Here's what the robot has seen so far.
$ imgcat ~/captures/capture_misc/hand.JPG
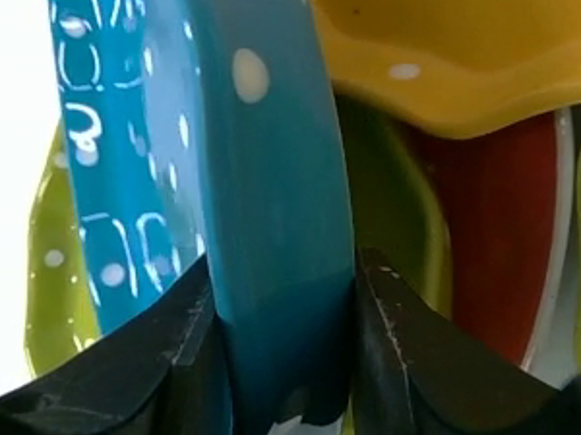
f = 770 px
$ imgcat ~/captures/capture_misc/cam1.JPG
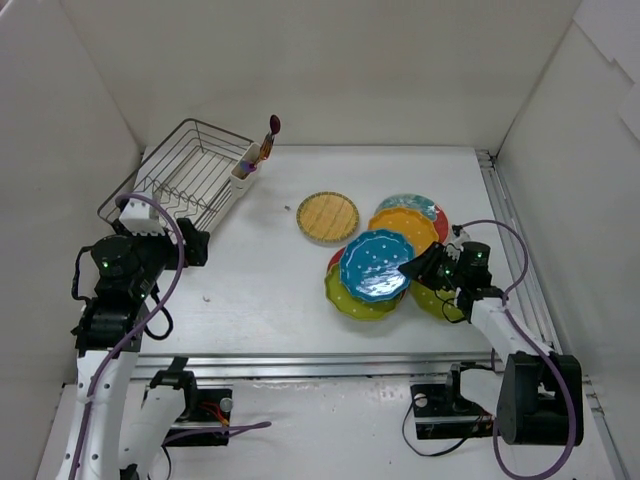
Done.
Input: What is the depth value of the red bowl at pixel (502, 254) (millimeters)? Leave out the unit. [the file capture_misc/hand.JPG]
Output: 183
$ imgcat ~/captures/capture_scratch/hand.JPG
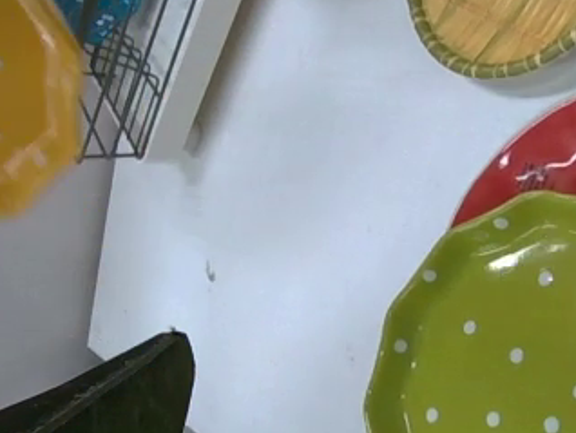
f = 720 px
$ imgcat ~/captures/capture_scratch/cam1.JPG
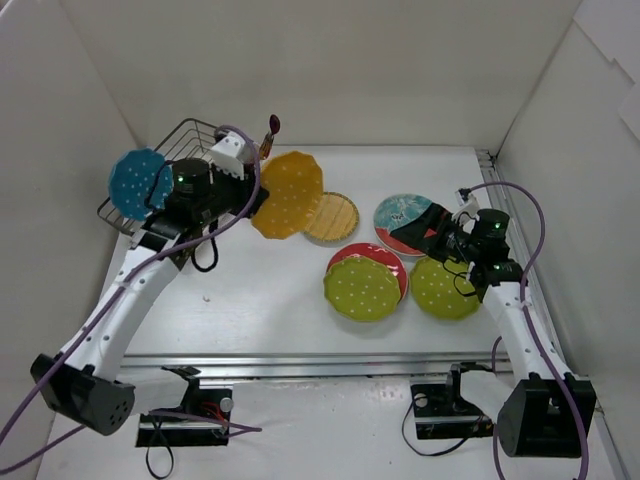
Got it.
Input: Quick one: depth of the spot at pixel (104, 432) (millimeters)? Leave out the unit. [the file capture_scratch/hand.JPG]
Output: 111
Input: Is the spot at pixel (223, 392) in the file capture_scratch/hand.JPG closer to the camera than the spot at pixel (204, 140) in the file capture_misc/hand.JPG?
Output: Nope
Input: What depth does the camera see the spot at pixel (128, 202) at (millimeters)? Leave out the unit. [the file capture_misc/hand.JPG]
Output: 223
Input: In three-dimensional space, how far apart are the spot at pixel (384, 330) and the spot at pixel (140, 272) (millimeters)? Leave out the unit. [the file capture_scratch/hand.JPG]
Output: 461
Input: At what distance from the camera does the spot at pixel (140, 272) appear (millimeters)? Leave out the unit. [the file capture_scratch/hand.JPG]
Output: 781
